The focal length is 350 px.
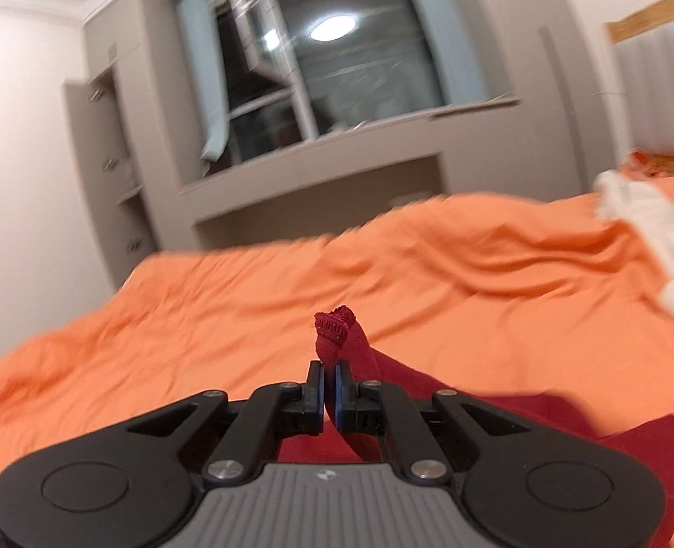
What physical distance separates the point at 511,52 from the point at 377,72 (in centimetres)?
120.0

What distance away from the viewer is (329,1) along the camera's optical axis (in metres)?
2.009

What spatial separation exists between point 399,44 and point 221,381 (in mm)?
2573

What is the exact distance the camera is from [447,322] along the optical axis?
0.527 meters

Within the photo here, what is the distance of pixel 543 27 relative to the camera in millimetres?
1158

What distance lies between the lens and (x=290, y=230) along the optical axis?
1.873 meters

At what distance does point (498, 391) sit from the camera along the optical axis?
32.6cm

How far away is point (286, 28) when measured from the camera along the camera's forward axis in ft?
6.760

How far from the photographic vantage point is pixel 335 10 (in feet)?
6.700

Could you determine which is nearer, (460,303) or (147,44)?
(460,303)

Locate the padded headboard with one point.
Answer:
(655, 98)

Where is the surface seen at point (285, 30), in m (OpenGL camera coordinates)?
(-0.365, 1.790, -2.044)

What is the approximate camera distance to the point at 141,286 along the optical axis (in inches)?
42.62

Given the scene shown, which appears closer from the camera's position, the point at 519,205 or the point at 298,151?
the point at 519,205

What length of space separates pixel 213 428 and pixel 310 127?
234.1cm

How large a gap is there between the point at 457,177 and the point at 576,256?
3.593ft

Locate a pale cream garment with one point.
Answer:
(650, 233)

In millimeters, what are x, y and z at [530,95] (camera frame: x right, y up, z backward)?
(937, 866, -1306)

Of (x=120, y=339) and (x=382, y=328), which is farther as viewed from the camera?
(x=120, y=339)

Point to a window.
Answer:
(352, 74)
